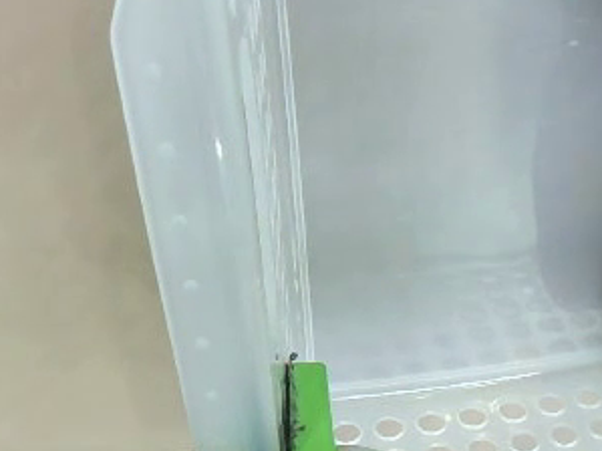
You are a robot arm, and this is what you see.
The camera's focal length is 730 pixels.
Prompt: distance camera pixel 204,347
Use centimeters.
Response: Maybe 9.4 cm.

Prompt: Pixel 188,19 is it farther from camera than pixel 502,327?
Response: no

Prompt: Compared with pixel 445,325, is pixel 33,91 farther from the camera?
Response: no

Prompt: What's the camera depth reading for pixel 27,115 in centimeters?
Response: Close to 16.3 cm.

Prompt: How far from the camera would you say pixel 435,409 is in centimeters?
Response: About 21.0 cm.

